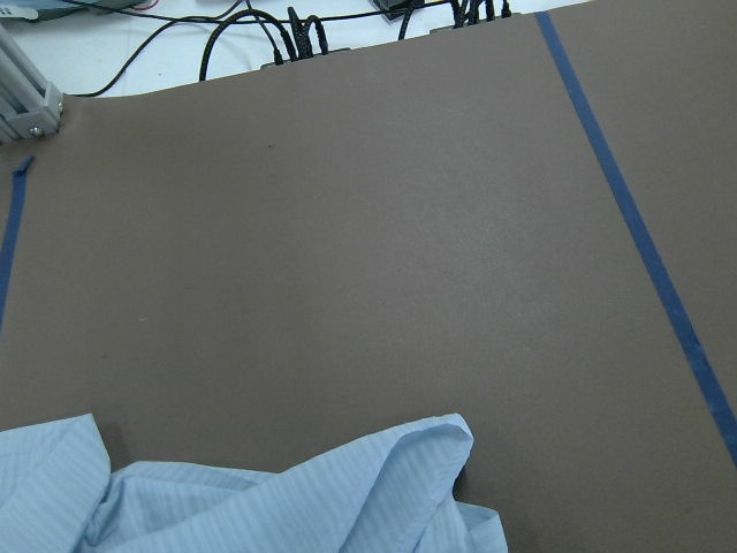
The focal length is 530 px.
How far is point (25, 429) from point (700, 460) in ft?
1.169

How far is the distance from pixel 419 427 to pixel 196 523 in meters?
0.121

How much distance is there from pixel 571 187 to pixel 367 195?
129 mm

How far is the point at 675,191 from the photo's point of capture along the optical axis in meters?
0.325

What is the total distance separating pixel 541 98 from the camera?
1.216ft

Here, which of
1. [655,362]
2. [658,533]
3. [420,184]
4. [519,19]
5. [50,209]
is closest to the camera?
[658,533]

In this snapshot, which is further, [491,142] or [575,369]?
[491,142]

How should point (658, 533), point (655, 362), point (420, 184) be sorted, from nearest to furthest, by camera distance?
point (658, 533) → point (655, 362) → point (420, 184)

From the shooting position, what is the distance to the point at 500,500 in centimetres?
25.8

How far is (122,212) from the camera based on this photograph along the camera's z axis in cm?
36.6

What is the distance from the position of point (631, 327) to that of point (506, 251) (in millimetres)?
80

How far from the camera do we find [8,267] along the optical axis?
0.355 m

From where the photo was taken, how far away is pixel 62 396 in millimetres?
308

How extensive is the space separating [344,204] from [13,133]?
25.9 centimetres

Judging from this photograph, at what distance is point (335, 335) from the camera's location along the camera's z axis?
0.306 metres

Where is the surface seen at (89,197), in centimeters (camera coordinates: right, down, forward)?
(-19.8, -5.4, 37.5)

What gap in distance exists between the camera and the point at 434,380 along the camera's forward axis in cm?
28.8

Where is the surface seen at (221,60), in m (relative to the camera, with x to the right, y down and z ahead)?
(-0.162, -0.235, 0.583)

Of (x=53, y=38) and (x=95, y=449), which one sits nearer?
(x=95, y=449)

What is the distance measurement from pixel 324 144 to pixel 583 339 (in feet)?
0.696

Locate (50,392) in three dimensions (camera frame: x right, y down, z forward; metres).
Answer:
(-0.187, 0.069, 0.311)

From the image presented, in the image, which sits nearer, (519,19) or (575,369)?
(575,369)

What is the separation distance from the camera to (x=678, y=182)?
327mm
